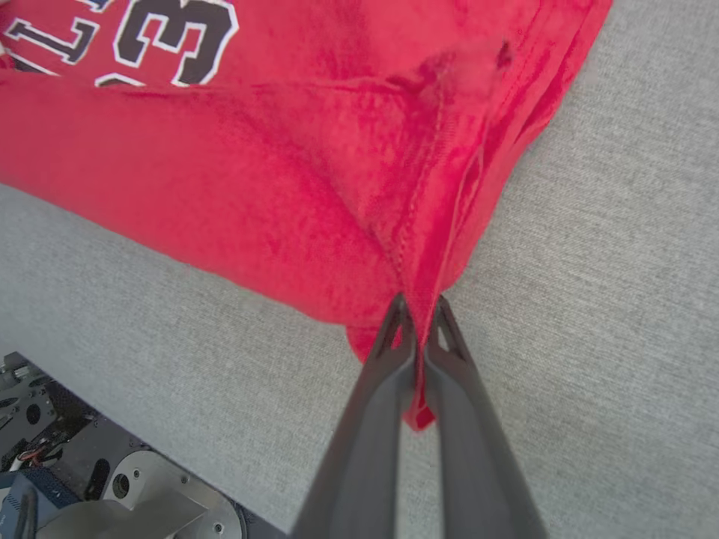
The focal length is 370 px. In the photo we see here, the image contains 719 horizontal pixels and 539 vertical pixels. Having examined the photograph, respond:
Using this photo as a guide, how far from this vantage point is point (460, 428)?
0.064m

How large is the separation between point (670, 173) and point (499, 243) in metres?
0.069

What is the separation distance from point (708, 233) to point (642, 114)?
5.2 cm

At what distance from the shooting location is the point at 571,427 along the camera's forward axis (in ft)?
0.434

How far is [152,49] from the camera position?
7.42 inches

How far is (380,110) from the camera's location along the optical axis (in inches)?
5.53

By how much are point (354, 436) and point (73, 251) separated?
223 millimetres

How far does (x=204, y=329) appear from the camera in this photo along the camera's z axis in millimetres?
188

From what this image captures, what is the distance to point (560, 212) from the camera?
0.446 feet

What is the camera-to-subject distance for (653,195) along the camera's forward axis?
0.126m

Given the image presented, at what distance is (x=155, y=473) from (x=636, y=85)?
0.542 meters

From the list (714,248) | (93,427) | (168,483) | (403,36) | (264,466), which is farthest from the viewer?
(93,427)

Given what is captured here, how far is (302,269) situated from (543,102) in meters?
0.114

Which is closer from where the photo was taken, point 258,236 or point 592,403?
point 592,403

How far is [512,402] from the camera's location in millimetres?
140

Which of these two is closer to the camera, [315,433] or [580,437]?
[580,437]

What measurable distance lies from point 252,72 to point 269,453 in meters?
0.175

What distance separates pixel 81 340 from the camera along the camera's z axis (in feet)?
0.722

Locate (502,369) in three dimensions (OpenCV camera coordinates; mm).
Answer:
(56, 40, 141)

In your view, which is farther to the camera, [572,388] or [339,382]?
[339,382]

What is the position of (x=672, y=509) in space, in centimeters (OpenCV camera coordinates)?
(11.5, 9.0, 12.0)

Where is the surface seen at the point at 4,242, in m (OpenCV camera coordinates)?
(-0.215, -0.017, 0.241)

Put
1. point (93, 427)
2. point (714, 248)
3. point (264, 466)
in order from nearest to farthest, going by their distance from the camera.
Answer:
point (714, 248), point (264, 466), point (93, 427)
